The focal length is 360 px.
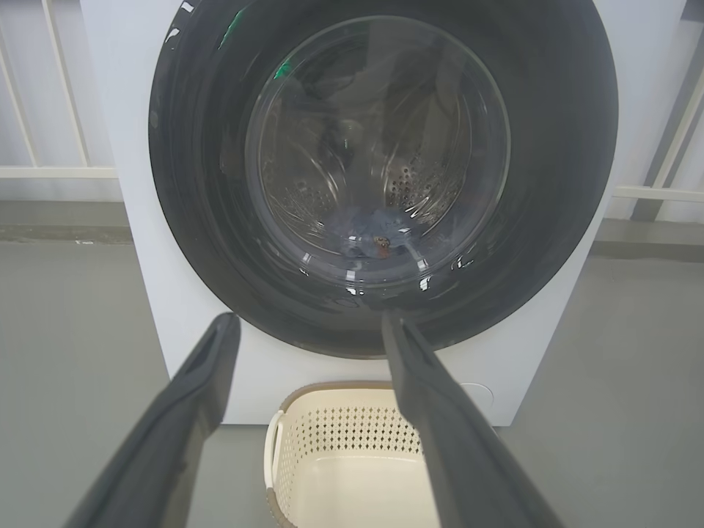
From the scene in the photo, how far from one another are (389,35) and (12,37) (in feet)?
3.500

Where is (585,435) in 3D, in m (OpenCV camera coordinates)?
(0.405, 0.300, 0.648)

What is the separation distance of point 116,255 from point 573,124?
1082mm

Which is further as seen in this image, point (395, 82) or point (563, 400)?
point (563, 400)

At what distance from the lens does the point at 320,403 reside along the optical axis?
1.769ft

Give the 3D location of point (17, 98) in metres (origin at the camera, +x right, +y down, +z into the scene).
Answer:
(-0.900, -0.448, 0.845)

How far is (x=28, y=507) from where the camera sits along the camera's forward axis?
455 millimetres

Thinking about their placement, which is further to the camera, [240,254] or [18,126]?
[18,126]

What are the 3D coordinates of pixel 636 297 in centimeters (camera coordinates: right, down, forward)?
(81.8, 9.6, 107.8)

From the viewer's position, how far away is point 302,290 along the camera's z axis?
17.56 inches

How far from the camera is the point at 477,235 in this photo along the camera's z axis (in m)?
0.431

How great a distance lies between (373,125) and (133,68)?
254 millimetres

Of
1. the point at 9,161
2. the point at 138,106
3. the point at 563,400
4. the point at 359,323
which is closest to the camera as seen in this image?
the point at 138,106

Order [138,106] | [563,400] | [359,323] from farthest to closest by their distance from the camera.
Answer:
[563,400] > [359,323] > [138,106]

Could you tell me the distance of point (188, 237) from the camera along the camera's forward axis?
0.384 meters

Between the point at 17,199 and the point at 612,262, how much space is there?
6.515ft

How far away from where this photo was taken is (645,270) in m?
1.226

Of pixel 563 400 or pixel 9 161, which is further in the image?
pixel 9 161

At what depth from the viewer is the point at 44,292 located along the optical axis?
81.1cm

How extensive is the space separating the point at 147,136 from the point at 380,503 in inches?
22.56

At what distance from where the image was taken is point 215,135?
35.6 centimetres

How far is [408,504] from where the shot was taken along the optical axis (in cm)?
52.3

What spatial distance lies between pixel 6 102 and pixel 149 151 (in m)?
0.931
